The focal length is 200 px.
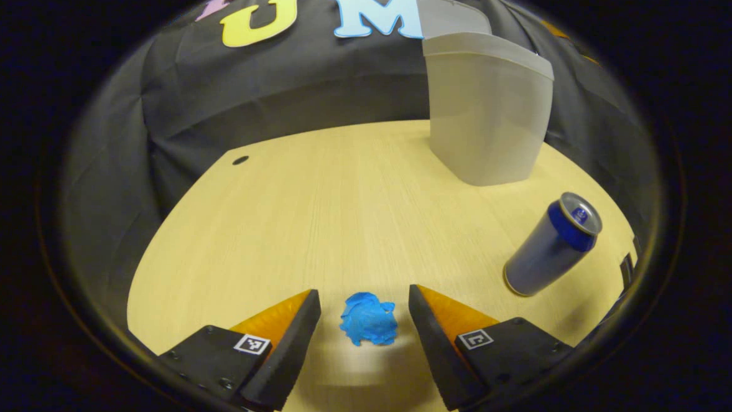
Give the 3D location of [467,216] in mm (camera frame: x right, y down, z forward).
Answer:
(144, 17, 257)

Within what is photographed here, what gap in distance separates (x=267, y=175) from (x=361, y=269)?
13.13 inches

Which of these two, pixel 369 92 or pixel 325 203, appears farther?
pixel 369 92

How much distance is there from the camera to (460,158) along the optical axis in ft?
1.039

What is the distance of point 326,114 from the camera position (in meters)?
0.638

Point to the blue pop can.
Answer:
(550,244)

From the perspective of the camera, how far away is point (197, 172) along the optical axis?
68.1 cm

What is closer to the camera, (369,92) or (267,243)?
(267,243)

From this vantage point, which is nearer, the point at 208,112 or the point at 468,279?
the point at 468,279

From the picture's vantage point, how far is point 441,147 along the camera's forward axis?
14.53 inches

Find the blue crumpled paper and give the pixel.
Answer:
(369, 319)

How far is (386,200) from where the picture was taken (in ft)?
0.988

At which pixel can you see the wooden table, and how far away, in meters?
(336, 213), 0.286 meters

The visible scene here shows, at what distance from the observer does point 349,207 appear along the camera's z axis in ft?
0.964

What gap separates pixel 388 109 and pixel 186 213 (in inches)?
29.06

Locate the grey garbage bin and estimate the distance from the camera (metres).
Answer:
(487, 117), 0.224 metres

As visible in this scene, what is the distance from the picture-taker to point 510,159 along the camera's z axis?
270 millimetres

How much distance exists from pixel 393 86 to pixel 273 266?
0.721 metres

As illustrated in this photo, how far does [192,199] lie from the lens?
0.364m

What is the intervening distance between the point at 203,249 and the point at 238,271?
10.4cm

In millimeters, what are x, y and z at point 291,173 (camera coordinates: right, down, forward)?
(-158, -78, 399)
